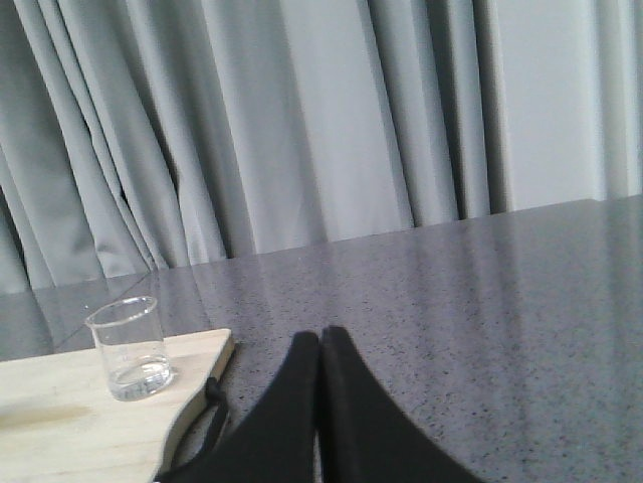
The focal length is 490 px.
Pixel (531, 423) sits 0.278 m from the camera.
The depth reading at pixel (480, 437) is 0.274 m.
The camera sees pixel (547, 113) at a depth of 0.701 m.
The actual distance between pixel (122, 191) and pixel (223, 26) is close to 0.285 m.
